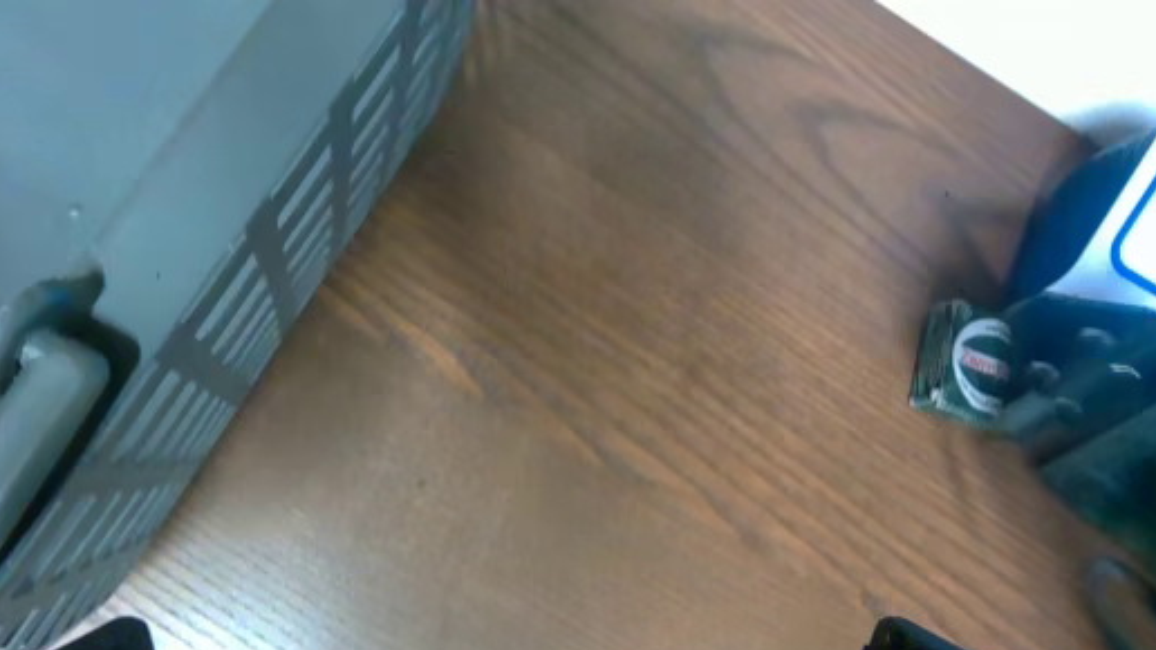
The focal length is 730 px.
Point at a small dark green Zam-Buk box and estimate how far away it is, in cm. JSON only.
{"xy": [962, 357], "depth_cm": 41.0}
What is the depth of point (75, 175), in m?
0.360
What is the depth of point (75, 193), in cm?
35.9
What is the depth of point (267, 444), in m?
0.368
